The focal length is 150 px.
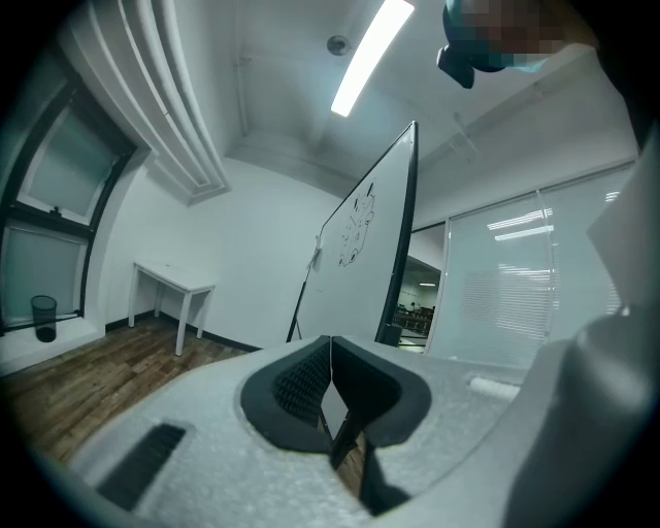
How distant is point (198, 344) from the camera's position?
1.434 m

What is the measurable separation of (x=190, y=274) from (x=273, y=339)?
1.413 meters

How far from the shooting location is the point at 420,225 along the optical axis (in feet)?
7.302

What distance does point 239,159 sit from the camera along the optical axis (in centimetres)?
201.3

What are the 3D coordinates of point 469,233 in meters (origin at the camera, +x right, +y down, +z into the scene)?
(1.612, -0.327, 1.436)

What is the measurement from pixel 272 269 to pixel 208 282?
0.873m

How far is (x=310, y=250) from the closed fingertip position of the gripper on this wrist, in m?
2.068

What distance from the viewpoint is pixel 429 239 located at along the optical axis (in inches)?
111.71

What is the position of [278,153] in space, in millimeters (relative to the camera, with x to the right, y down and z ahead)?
(-852, -1809, 2215)

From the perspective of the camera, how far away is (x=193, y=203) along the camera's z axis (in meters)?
1.698

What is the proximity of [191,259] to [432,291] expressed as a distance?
4264 millimetres

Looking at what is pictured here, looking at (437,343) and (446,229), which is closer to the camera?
(437,343)

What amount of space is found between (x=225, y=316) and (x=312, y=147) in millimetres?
2906

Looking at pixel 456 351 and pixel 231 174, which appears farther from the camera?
pixel 231 174

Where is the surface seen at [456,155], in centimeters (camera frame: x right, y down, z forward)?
(197.0, -167.1, 175.2)

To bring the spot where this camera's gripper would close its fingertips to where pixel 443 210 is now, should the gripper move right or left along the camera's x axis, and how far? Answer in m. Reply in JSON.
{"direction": "right", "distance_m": 1.621}

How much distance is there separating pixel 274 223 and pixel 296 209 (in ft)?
1.197

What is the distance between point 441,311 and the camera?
149.0 centimetres

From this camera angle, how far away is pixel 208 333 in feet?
5.474

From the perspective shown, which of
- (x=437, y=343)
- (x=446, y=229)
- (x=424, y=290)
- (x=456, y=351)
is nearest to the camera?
(x=456, y=351)

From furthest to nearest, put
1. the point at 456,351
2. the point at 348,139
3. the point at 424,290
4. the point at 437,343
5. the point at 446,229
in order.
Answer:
the point at 424,290 → the point at 348,139 → the point at 446,229 → the point at 437,343 → the point at 456,351

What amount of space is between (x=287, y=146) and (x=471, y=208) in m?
2.887

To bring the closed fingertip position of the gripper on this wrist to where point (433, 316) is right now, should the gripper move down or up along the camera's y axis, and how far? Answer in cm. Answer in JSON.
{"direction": "down", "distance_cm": 57.6}

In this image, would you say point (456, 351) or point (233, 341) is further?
point (233, 341)

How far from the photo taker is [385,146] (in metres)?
2.162

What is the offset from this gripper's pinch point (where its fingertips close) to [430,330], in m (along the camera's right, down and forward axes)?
(1.138, 0.735, 1.410)

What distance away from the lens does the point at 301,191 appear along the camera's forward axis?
218.7 centimetres
